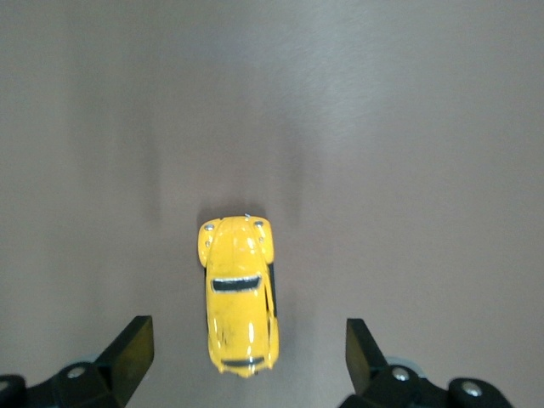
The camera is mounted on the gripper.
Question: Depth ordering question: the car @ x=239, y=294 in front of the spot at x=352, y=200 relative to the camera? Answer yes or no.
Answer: Yes

